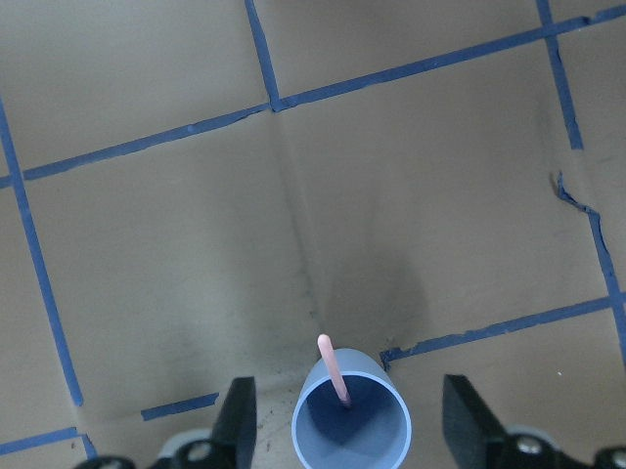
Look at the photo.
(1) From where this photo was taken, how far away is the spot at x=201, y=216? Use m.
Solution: 0.403 metres
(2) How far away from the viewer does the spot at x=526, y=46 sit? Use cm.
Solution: 38.5 centimetres
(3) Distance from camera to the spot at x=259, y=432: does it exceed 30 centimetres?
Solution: Yes
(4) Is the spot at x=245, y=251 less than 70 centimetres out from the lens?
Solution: Yes
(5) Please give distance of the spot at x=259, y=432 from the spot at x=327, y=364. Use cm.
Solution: 15.4 centimetres
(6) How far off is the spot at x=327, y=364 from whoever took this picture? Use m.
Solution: 0.299 metres
